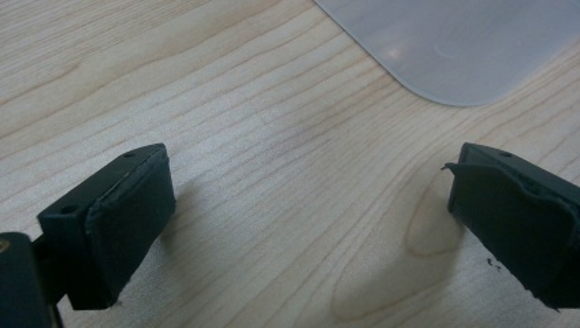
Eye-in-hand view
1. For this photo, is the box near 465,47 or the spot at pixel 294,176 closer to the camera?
The spot at pixel 294,176.
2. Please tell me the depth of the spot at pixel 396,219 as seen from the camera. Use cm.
9.7 cm.
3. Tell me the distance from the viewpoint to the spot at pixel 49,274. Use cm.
5.6 cm.
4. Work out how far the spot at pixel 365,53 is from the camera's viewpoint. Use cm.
12.3 cm.
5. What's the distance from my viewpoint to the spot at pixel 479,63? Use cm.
12.1 cm.
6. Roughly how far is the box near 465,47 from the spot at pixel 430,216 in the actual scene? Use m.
0.077 m.
